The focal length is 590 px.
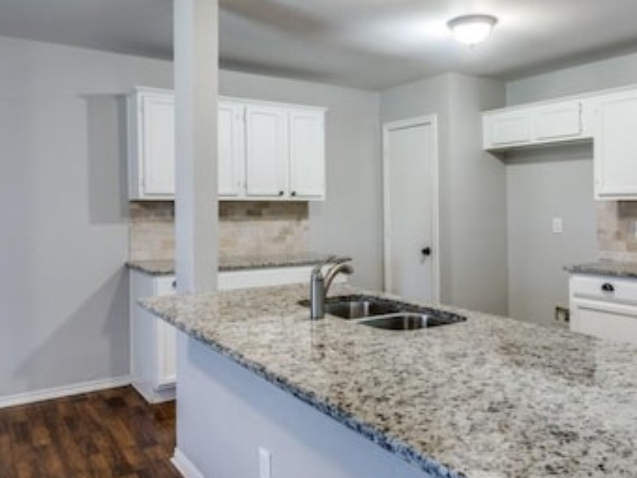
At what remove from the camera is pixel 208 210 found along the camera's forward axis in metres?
2.93

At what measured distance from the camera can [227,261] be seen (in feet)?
14.1

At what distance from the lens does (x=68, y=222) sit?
4.17m

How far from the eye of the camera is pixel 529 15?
10.7 feet

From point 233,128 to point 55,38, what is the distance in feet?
4.18

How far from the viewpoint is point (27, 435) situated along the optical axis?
3548 mm

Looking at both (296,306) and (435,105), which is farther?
(435,105)

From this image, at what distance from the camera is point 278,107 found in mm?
4451

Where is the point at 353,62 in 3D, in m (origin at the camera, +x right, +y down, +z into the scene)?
(0.27, -1.35, 4.37)

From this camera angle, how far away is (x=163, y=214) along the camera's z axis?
447 centimetres

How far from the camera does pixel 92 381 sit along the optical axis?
432 centimetres

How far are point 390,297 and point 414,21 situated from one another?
1.76m

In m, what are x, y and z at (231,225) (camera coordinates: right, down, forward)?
(-0.67, -0.12, 4.70)

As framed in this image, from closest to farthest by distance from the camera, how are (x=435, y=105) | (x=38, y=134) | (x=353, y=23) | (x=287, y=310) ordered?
1. (x=287, y=310)
2. (x=353, y=23)
3. (x=38, y=134)
4. (x=435, y=105)

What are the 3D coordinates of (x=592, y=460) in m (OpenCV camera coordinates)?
(0.45, 0.36, 0.96)

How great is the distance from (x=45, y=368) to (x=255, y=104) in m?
2.29

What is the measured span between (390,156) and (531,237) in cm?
144

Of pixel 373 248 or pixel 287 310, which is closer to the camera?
pixel 287 310

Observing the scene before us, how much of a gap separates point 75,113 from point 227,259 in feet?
4.78

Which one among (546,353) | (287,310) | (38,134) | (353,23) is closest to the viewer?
(546,353)

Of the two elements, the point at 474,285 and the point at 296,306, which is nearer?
the point at 296,306

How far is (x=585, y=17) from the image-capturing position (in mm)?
3261

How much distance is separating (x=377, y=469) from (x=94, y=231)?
3.30 m
